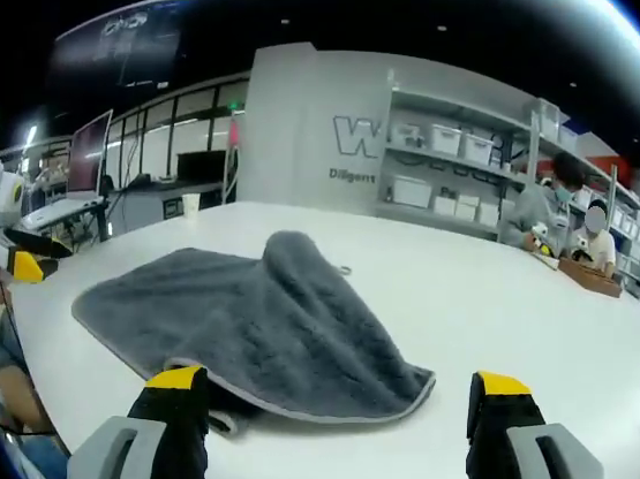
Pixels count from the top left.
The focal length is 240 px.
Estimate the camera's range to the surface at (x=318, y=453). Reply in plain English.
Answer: From where the picture was taken, the surface at (x=318, y=453) is about 13.4 cm away.
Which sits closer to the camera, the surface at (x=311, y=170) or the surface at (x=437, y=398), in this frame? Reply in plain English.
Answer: Comparing the surface at (x=311, y=170) and the surface at (x=437, y=398), the smaller distance from the camera belongs to the surface at (x=437, y=398).
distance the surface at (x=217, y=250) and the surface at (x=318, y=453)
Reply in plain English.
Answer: As the crow flies, the surface at (x=217, y=250) to the surface at (x=318, y=453) is 44.7 cm.
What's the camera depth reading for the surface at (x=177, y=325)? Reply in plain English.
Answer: Relative to the camera, the surface at (x=177, y=325) sits at a depth of 24.8 cm.
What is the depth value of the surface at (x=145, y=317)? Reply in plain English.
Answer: The camera sees the surface at (x=145, y=317) at a depth of 24.9 cm.
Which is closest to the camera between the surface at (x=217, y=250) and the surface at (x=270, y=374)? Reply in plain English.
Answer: Of the surface at (x=270, y=374) and the surface at (x=217, y=250), the one nearer the lens is the surface at (x=270, y=374).
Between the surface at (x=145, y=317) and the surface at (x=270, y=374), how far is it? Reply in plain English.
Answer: The real-world distance between the surface at (x=270, y=374) and the surface at (x=145, y=317) is approximately 20.0 cm.
